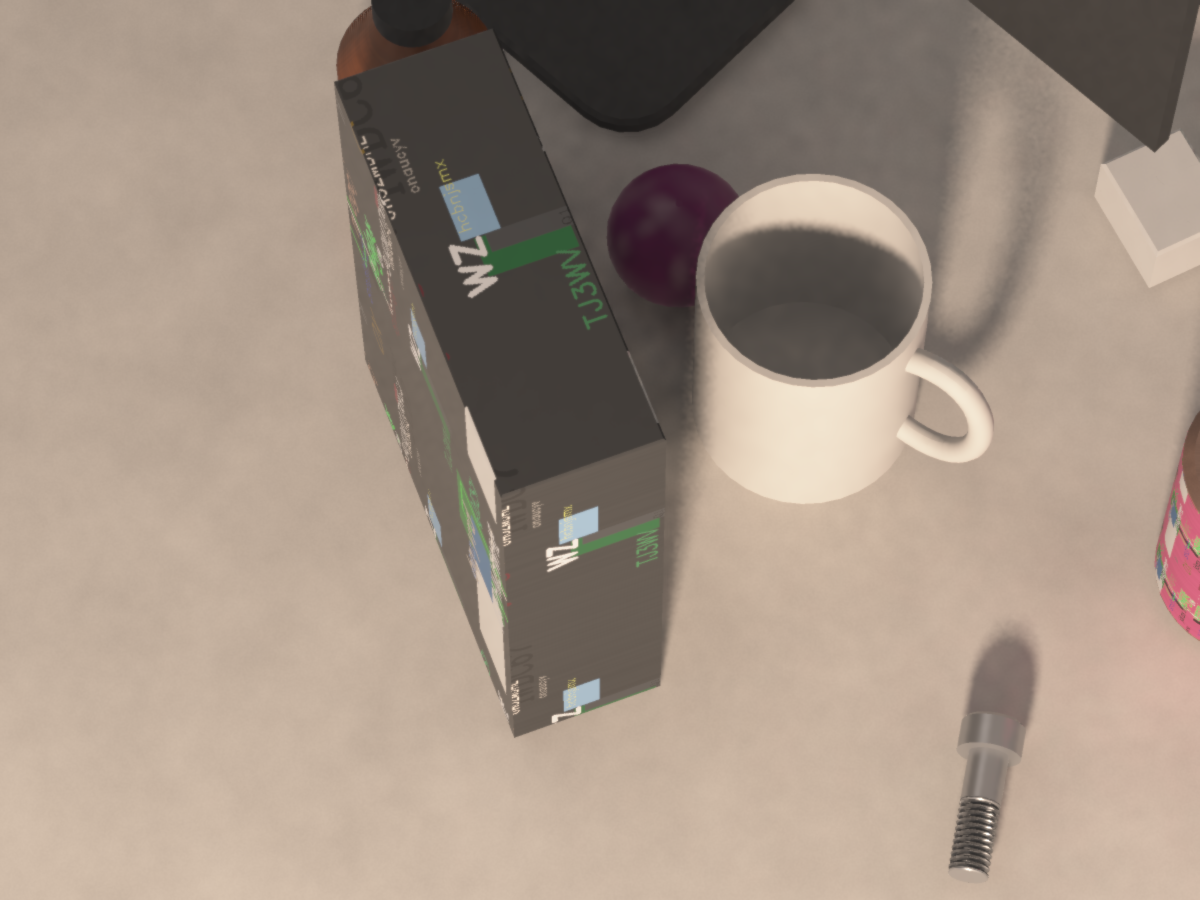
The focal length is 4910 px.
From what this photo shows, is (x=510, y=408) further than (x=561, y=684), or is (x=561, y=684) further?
(x=561, y=684)

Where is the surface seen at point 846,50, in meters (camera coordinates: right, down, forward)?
(0.100, -0.163, 1.998)

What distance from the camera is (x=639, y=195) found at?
1.92 m

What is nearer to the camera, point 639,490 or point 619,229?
point 639,490

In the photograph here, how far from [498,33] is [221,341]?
17.2cm

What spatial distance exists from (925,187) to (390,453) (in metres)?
0.24

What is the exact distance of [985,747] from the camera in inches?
73.15

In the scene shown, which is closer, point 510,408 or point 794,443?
point 510,408

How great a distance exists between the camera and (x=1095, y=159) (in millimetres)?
1979

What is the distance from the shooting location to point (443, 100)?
67.77 inches

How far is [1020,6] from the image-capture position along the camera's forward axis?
181.0cm

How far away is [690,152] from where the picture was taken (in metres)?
1.98

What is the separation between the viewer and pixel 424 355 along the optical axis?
5.706 feet

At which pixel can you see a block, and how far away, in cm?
(1155, 206), 193.5 cm

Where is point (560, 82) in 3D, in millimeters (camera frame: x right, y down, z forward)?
(-16, -148, 1982)

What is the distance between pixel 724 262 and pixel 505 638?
18.4 centimetres

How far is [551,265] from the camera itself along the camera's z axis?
1.70m

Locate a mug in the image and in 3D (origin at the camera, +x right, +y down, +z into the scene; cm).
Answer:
(818, 317), at (8.7, -5.3, 194.7)

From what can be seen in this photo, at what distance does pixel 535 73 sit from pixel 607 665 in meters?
0.28
